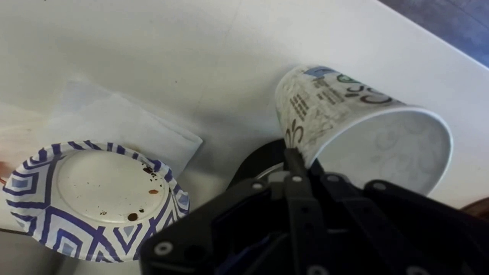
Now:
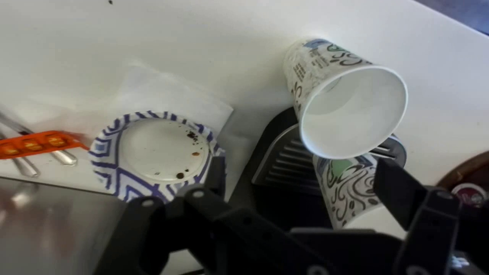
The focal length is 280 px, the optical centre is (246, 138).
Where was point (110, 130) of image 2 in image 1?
[33, 162]
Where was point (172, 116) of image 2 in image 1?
[119, 148]
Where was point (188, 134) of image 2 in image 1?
[145, 168]
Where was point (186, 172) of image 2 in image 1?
[140, 212]
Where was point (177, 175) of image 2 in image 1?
[129, 217]
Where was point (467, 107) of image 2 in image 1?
[470, 151]
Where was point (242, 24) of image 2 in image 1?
[217, 38]
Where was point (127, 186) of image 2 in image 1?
[60, 231]
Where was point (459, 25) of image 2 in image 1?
[470, 60]
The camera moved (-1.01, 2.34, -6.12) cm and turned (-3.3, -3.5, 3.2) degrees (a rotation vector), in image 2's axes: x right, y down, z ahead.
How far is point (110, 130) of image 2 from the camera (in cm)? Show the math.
Match in image 1: (33, 162)
Lens distortion: small
Corrected for the turn = (33, 162) rotated by (3.3, 3.5, -3.2) degrees = (61, 156)
Parallax in x = 61 − 110 = -49 px
Pixels from centre = 61 − 246 = -185 px
Depth = (focal length × move right − pixels from centre × move ahead) / parallax = (280 × (-1.01) − (-185) × (-6.12)) / (-49) = (-282.8 − 1132.2) / (-49) = -1415 / (-49) = 28.9 cm
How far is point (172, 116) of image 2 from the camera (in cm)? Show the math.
Match in image 1: (119, 148)
Lens distortion: small
Corrected for the turn = (119, 148) rotated by (3.3, 3.5, -3.2) degrees = (139, 138)
Parallax in x = 139 − 172 = -33 px
Pixels from centre = 139 − 246 = -107 px
Depth = (focal length × move right − pixels from centre × move ahead) / parallax = (280 × (-1.01) − (-107) × (-6.12)) / (-33) = (-282.8 − 654.84) / (-33) = -937.64 / (-33) = 28.4 cm
